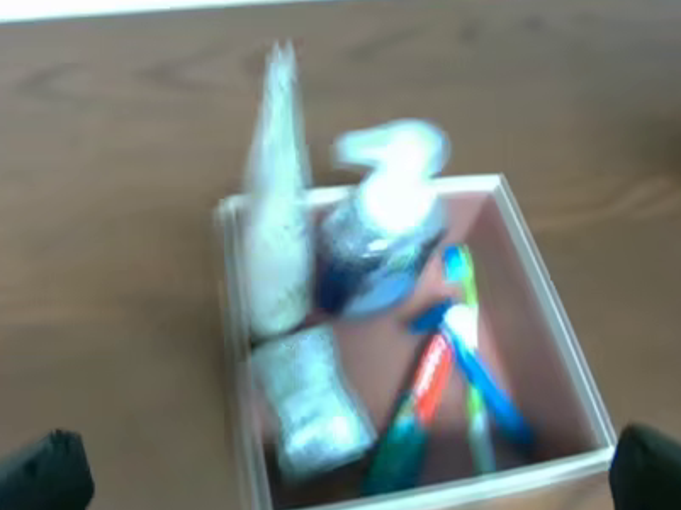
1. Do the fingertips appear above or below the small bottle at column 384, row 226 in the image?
below
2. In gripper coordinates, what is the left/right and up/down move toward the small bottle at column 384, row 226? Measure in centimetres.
2.7 centimetres right, 5.0 centimetres down
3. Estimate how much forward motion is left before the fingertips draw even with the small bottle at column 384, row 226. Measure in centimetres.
22.4 centimetres
